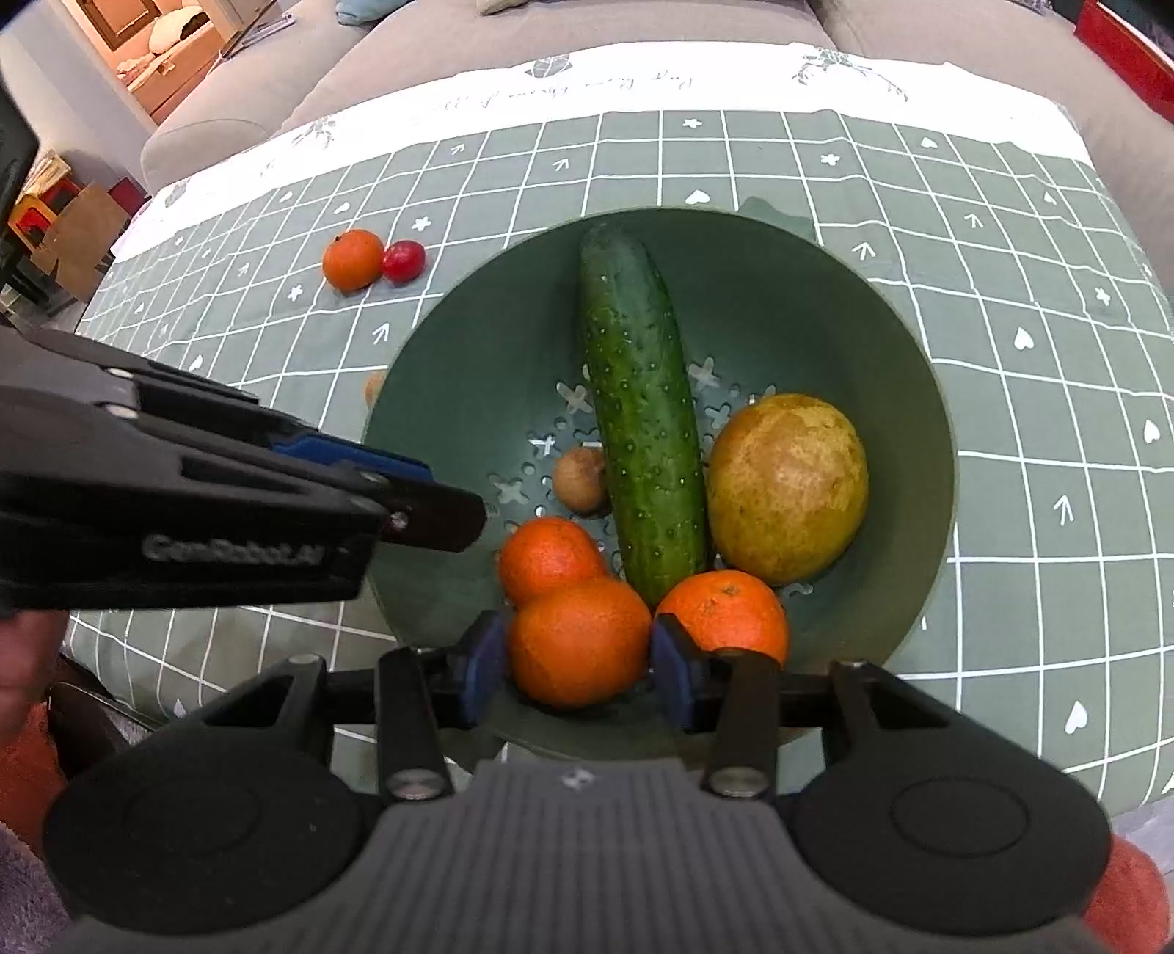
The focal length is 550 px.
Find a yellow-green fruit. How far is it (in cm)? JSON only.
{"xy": [789, 468], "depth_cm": 16.9}
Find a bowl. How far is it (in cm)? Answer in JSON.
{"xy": [483, 395], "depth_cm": 22.9}
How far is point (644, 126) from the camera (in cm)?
34.4
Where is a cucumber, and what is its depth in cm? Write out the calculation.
Position in the image: (629, 336)
Edge pixels: (598, 421), (693, 403)
Size in pixels = sqrt((693 - 598)**2 + (421 - 403)**2) = 97 px
Real size ~ 3.5 cm
Depth = focal length * real size / size in pixels = 550 * 3.5 / 97 = 19.8 cm
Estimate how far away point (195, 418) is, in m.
0.124
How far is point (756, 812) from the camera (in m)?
0.049
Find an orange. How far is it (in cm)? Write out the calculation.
Position in the image: (580, 641)
Edge pixels: (566, 585), (596, 703)
Size in pixels = sqrt((596 - 566)**2 + (703 - 585)**2) = 122 px
Real size ~ 3.4 cm
Depth = focal length * real size / size in pixels = 550 * 3.4 / 122 = 15.3 cm
